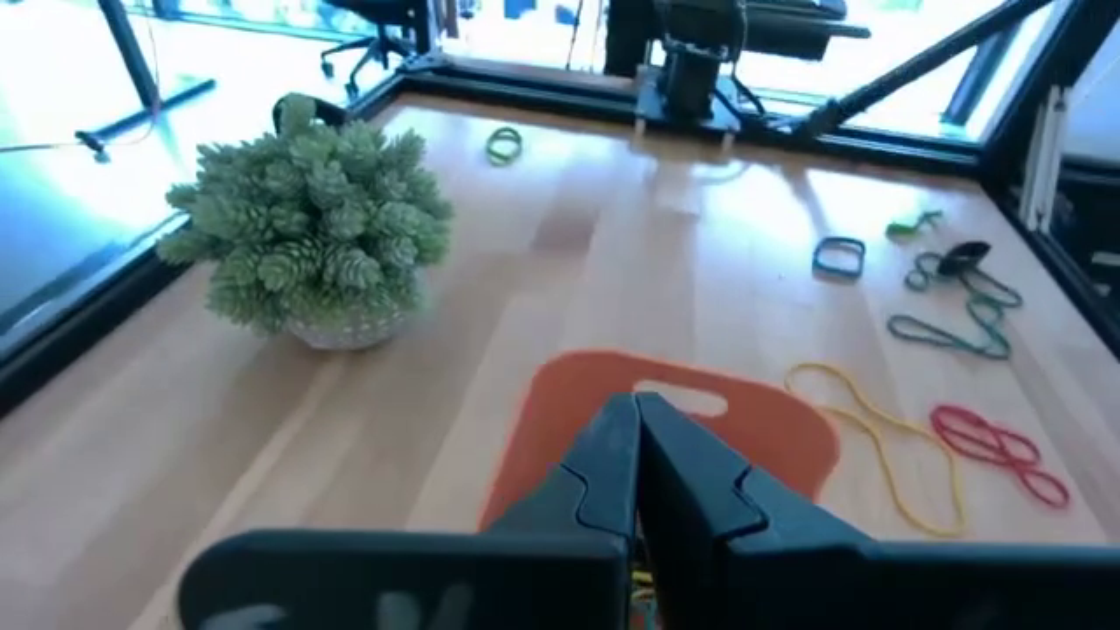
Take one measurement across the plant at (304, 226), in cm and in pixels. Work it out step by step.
True size ≈ 12.1 cm
Opposite edges: (272, 332), (336, 128)
Size in pixels = sqrt((336 - 272)^2 + (332 - 128)^2) = 214 px
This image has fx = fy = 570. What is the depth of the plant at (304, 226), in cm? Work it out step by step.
Distance = focal length * true size / size in pixels = 570 * 12.1 / 214 = 32.2 cm
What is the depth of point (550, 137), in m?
0.661
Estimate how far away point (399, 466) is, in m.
0.312
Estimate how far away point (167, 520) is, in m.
0.277
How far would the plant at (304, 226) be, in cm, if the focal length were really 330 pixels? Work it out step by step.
Distance = focal length * true size / size in pixels = 330 * 12.1 / 214 = 18.7 cm
